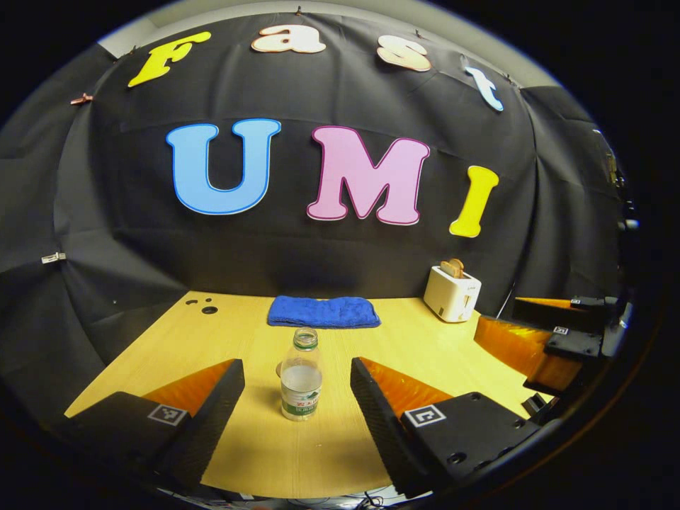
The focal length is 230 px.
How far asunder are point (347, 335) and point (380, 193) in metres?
0.438

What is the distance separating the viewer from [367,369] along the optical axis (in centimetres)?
12.9

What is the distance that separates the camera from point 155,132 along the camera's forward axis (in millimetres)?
397

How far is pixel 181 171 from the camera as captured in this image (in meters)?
0.463

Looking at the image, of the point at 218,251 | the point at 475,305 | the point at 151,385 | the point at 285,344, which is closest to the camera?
the point at 151,385

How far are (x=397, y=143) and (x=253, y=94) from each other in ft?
1.384

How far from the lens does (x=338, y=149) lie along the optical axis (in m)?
0.532

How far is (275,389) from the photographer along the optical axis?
0.351 m

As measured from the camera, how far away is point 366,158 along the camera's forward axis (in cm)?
55.2

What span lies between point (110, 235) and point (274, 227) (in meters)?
0.575

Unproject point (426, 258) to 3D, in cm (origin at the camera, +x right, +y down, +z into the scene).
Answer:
(29.4, 1.4, 72.6)

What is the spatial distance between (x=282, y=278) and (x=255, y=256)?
0.114m

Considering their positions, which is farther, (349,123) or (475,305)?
(475,305)

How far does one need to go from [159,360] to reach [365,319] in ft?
1.777

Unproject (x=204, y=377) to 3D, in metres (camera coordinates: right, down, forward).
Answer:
(-0.076, 0.083, 0.098)

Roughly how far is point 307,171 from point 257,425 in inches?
25.17

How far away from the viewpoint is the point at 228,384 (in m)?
0.098

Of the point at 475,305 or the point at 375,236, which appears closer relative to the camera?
the point at 375,236

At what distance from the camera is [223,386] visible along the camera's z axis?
92 mm

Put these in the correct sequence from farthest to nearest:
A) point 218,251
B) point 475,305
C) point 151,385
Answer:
point 475,305 > point 218,251 > point 151,385

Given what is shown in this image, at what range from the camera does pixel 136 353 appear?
12.48 inches

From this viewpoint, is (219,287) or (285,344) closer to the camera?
(285,344)

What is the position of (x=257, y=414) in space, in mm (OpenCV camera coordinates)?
(-125, 315, 279)
